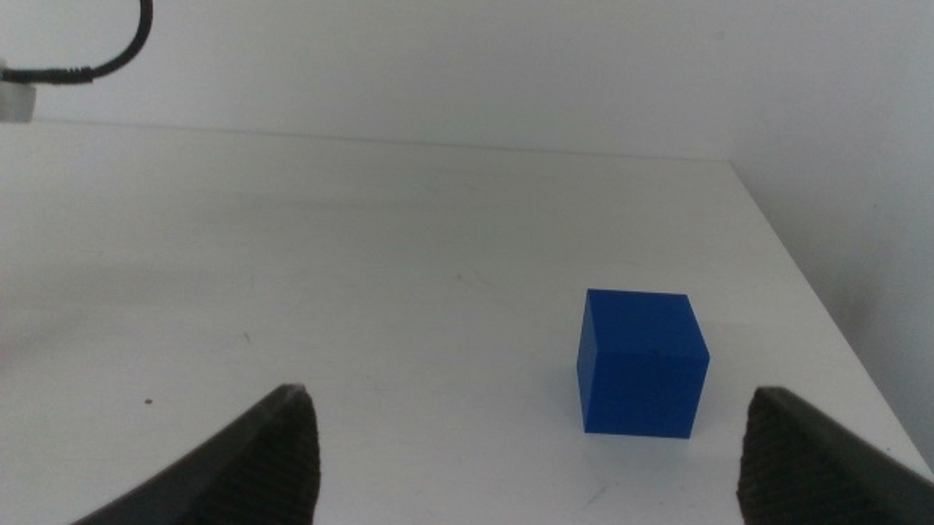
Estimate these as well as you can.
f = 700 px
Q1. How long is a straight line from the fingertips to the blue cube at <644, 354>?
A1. approx. 205 millimeters

